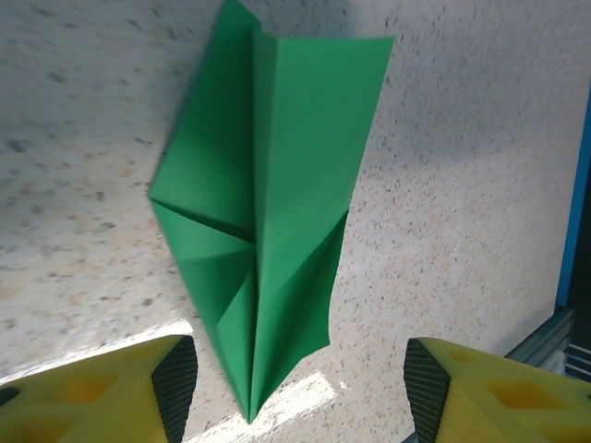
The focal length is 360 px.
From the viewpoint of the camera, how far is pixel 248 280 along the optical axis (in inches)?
6.55

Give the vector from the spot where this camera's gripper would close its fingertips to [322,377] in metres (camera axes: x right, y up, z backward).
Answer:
(0.016, -0.066, -0.136)

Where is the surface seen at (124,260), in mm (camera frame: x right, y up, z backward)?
(-69, -16, -143)

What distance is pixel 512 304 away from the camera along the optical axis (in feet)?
1.344

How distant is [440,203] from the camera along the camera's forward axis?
27.8cm

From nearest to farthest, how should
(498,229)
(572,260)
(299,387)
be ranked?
(299,387), (498,229), (572,260)

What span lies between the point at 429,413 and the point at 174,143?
0.127m

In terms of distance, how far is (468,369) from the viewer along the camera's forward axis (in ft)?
0.228

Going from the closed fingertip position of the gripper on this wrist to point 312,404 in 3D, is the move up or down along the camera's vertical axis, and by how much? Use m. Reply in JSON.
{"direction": "down", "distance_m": 0.083}

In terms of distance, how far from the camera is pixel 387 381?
277 millimetres

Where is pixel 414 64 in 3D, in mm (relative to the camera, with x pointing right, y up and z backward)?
(77, 102, -231)

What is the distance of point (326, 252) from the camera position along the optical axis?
0.196 meters

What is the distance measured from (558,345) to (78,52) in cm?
70.1

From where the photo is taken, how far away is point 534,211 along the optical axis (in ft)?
1.320

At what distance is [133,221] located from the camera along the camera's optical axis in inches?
5.63

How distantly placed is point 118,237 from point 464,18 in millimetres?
271

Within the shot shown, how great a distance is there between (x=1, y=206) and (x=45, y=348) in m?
0.054

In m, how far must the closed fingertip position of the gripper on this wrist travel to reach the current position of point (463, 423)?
0.042

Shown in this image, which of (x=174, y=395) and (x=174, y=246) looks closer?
(x=174, y=395)

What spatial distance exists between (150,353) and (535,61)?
410mm

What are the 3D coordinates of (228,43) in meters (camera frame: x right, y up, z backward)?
(-0.028, 0.075, -0.152)

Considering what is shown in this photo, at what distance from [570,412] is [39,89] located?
16.0cm

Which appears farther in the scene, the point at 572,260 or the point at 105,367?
the point at 572,260

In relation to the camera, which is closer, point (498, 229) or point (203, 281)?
point (203, 281)

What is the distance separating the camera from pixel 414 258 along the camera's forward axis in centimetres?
26.9

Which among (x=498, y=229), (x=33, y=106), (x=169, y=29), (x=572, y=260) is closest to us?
(x=33, y=106)

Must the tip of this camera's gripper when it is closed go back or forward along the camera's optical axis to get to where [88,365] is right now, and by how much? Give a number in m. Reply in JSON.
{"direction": "back", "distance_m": 0.022}
